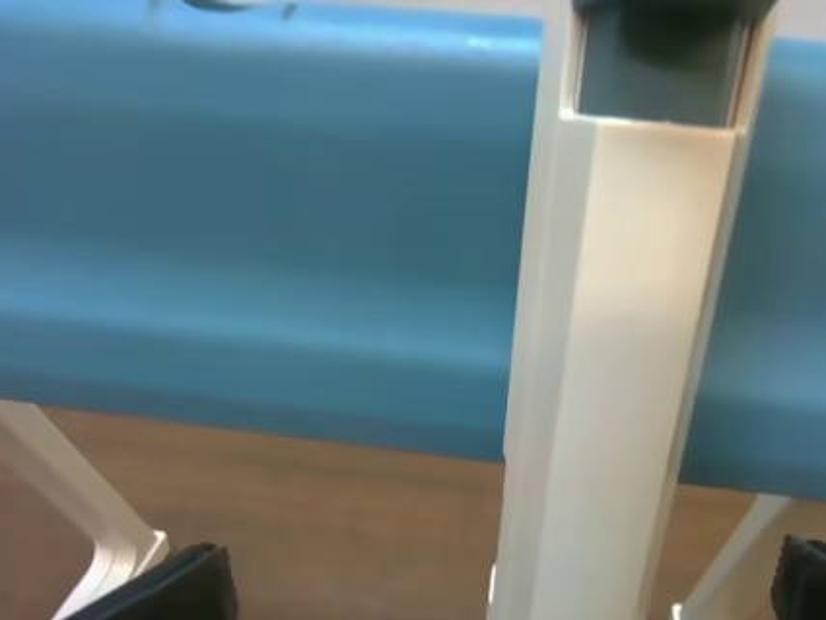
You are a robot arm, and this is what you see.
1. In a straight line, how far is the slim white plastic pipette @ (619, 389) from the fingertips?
Approximately 0.038 meters
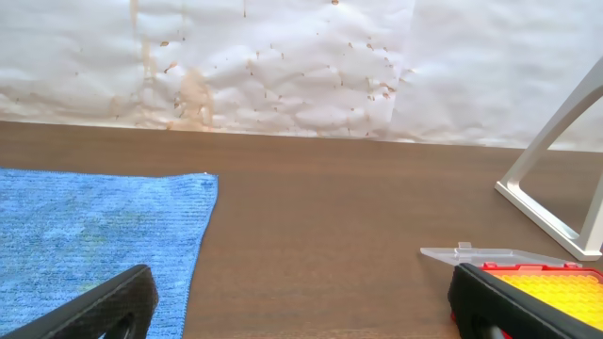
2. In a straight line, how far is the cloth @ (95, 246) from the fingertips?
Approximately 0.306 meters
